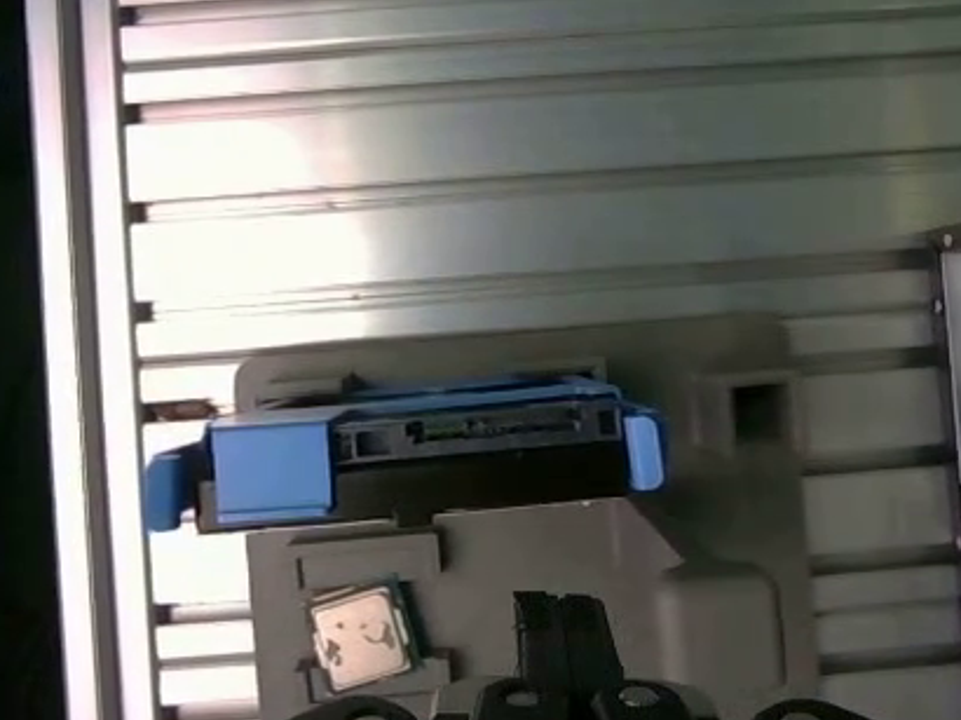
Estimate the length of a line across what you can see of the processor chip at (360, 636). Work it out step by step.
Actual size ~ 3.6 cm
Edge pixels: (314, 650), (407, 624)
Apparent size = sqrt((407 - 314)**2 + (650 - 624)**2) = 97 px
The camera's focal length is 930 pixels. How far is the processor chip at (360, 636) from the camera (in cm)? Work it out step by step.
Depth = focal length * actual size / apparent size = 930 * 3.6 / 97 = 34.5 cm
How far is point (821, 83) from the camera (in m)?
0.38
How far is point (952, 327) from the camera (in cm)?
36.4
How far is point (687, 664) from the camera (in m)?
0.22
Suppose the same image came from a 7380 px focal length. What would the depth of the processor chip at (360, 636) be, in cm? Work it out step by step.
Depth = focal length * actual size / apparent size = 7380 * 3.6 / 97 = 273.9 cm
